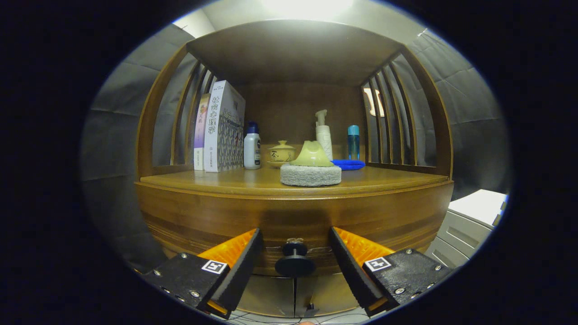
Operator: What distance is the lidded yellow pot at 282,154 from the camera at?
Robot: 38.0 centimetres
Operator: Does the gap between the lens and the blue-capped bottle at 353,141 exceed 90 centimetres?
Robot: no
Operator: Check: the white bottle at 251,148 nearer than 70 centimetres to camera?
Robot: yes
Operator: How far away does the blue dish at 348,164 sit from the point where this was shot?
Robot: 35.1 centimetres
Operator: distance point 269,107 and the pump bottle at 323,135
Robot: 23.8 centimetres
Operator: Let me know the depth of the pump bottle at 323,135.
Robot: 42.2 centimetres
